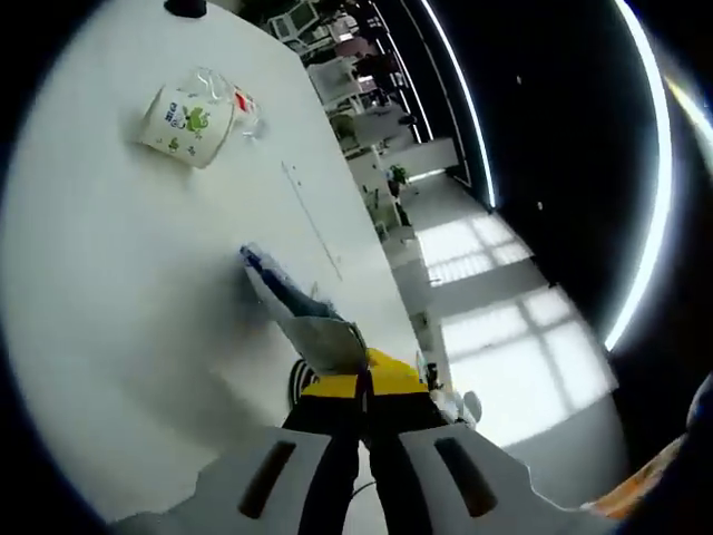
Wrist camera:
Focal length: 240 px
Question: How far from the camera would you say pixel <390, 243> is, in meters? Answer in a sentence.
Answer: The distance from the camera to pixel <390, 243> is 3.319 m.

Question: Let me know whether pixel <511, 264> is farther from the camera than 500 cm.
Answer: no

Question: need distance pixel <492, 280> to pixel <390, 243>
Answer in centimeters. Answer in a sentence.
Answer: The distance of pixel <492, 280> from pixel <390, 243> is about 161.8 cm.

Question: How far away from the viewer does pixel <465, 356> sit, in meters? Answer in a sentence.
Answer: Pixel <465, 356> is at a depth of 2.376 m.

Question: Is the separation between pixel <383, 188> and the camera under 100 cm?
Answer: no

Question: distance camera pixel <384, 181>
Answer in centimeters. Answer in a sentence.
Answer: The estimated depth of pixel <384, 181> from the camera is 321.0 cm.

